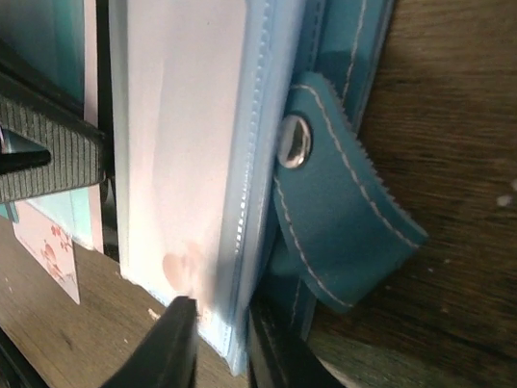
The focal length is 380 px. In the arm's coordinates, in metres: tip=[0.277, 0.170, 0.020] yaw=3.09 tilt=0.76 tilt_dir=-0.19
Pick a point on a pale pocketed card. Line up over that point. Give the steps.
Pale pocketed card: at (187, 29)
Going straight down, the gripper lands at: (222, 318)
Offset right in the image ≈ -0.009 m
Offset up in the image ≈ 0.069 m
Image right, in the arm's axes = (cos(yaw), sin(yaw)) = (cos(3.09), sin(3.09)) = (-0.999, 0.052)
Image up, in the arm's axes = (-sin(yaw), cos(yaw)) = (-0.052, -0.999)
Move = offset right × image right + offset up × image up = -0.009 × (-0.999, 0.052) + 0.069 × (-0.052, -0.999) = (0.005, -0.069) m
Target = tip + move = (0.277, 0.170) + (0.005, -0.069) = (0.282, 0.101) m
Distance to move = √(0.005² + (-0.069)²) = 0.069 m
Lined up before the move (within 0.02 m)? 0.069 ≥ 0.02, so no
